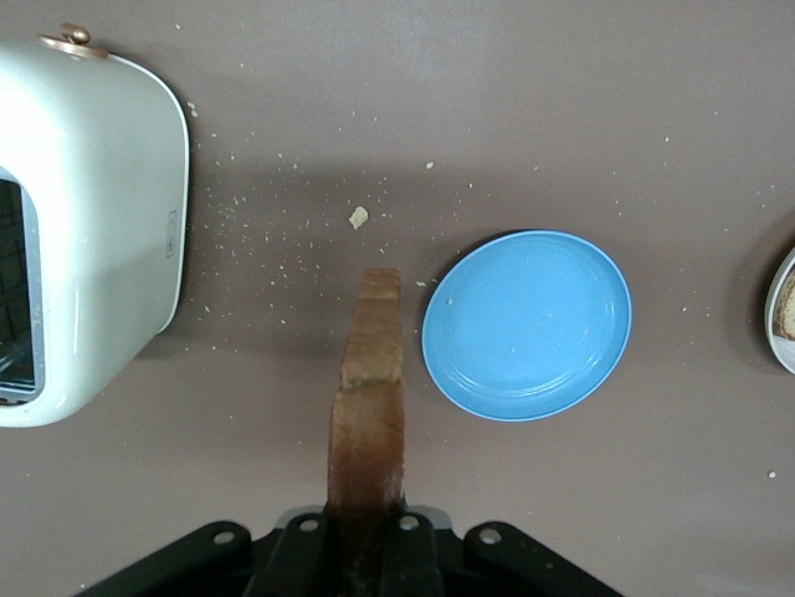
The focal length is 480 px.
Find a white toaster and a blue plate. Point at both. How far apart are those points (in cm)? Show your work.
White toaster: pixel (92, 127), depth ≈ 26.9 cm
Blue plate: pixel (528, 320), depth ≈ 46.4 cm
Offset in the image plane ≈ 31.8 cm
Depth offset = 46.4 - 26.9 = 19.5 cm
Distance = sqrt(offset in the image plane^2 + depth offset^2) = sqrt(31.8^2 + 19.5^2) = 37.3 cm
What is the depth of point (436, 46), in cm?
37.1
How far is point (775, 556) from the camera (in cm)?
62.5
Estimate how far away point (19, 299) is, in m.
0.296
